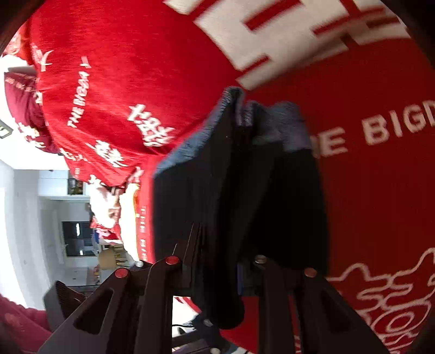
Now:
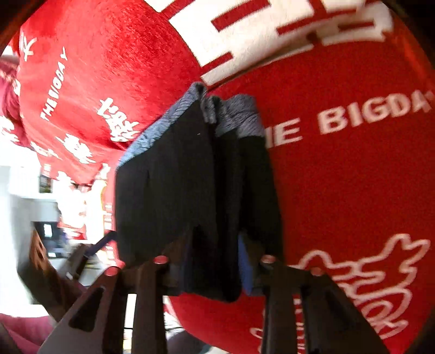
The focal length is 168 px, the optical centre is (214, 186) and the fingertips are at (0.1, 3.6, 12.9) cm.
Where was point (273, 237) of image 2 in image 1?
[317, 250]
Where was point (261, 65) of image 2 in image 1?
[298, 69]
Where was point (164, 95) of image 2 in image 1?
[200, 100]
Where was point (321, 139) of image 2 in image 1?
[366, 151]
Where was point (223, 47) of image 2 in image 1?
[258, 49]
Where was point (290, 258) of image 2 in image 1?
[333, 271]
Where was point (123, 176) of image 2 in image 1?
[161, 182]
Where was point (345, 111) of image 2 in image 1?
[386, 120]
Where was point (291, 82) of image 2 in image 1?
[330, 87]
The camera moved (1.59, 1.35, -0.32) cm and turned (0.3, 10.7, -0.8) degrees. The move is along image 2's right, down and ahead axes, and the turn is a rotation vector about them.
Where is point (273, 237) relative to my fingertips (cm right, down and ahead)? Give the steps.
In image 1: (317, 250)
Lens distortion: too large to triangulate
Depth ≈ 12.0 cm
Right of the camera ≈ 4.6 cm
Down from the camera ≈ 4.0 cm
From the fingertips = (right, down, depth) − fingertips = (4.6, 4.0, 12.0) − (0.1, 3.6, 12.9) = (4.5, 0.4, -0.9) cm
Would the fingertips close on that exact spot? maybe
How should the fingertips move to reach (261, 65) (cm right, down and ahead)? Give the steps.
In image 1: (298, 69)
Lens distortion: too large to triangulate
Depth ≈ 17.8 cm
Right of the camera ≈ 6.4 cm
Down from the camera ≈ -16.4 cm
From the fingertips = (right, down, depth) − fingertips = (6.4, -16.4, 17.8) − (0.1, 3.6, 12.9) = (6.3, -20.0, 4.9) cm
Would the fingertips close on that exact spot? no
